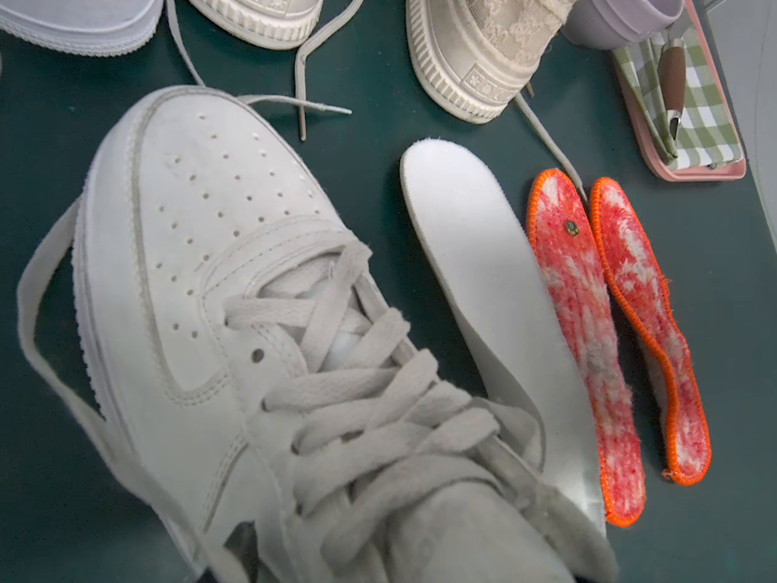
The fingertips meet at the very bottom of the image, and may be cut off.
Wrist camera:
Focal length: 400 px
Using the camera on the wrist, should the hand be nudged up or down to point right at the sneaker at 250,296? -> up
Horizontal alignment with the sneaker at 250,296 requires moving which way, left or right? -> left
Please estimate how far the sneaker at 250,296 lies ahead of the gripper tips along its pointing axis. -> ~4.3 centimetres
